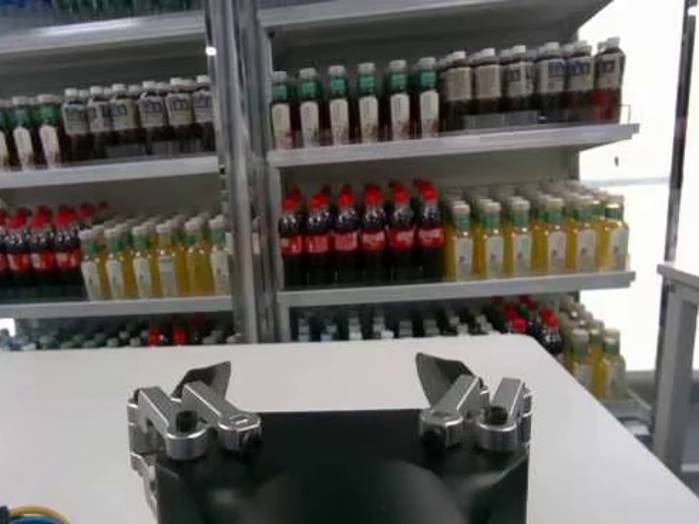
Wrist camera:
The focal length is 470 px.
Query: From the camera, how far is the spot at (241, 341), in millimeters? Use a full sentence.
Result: The z-distance from the camera to the spot at (241, 341) is 1120 mm.
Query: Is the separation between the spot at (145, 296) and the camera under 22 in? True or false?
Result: false
